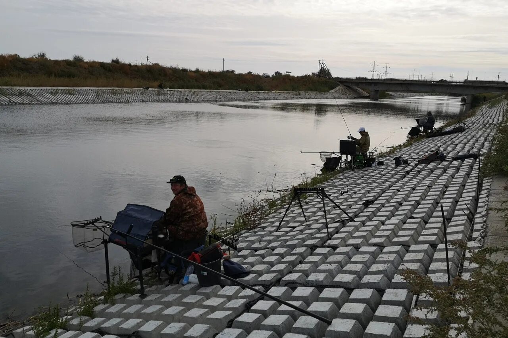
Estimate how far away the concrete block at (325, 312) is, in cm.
459.0
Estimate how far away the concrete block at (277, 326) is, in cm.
440.6
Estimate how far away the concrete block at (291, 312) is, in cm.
474.8
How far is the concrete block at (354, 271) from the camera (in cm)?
555.9
